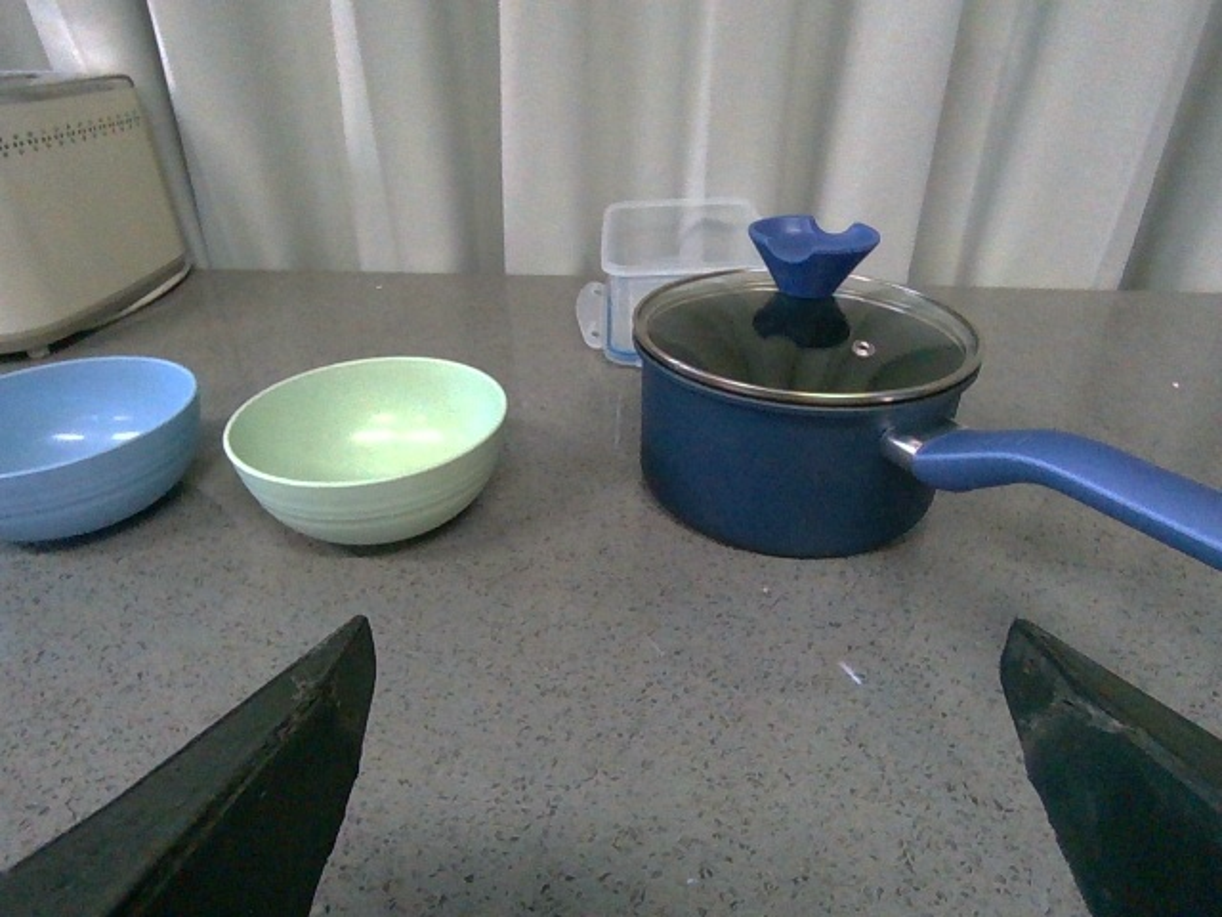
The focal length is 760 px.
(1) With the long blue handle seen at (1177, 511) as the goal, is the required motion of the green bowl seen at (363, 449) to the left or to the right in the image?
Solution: Right.
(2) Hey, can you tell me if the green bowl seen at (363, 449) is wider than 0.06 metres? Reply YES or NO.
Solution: YES.
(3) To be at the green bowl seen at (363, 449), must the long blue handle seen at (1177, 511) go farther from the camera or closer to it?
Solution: Farther.
